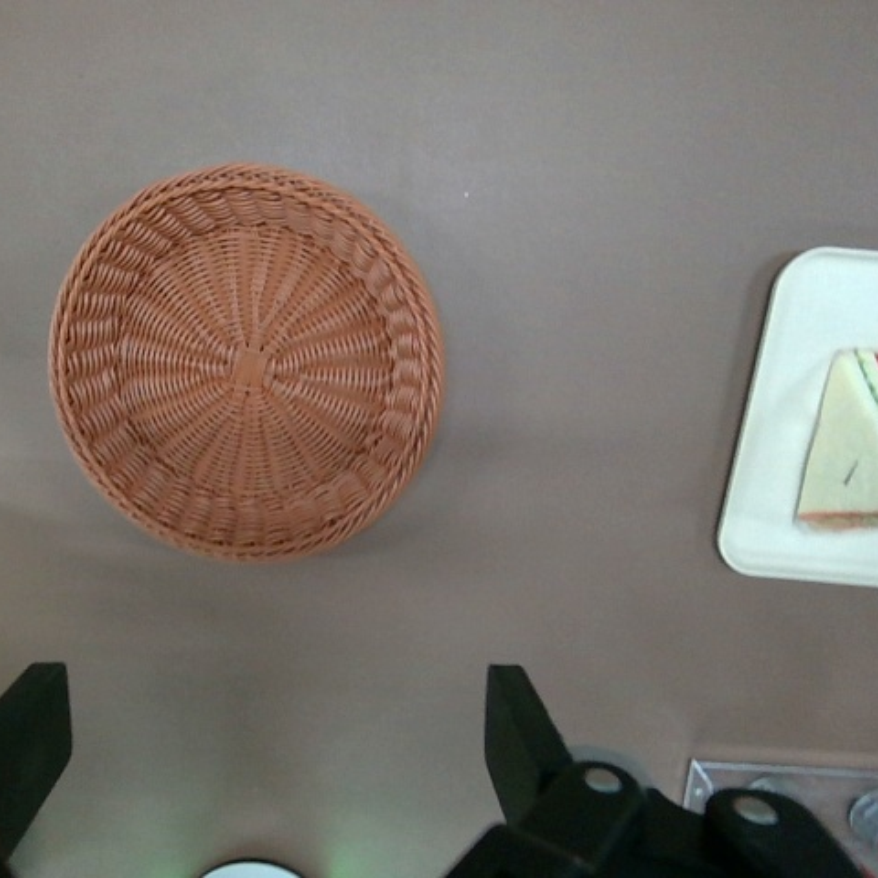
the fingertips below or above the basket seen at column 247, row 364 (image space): below
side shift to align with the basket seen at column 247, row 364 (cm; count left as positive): 5
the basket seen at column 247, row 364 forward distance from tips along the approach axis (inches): 16
